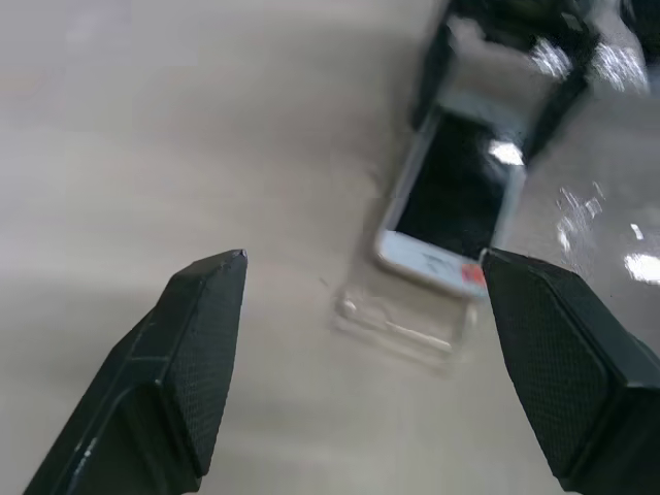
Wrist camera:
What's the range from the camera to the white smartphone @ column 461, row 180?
21.9 cm

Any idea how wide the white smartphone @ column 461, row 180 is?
6.1 cm

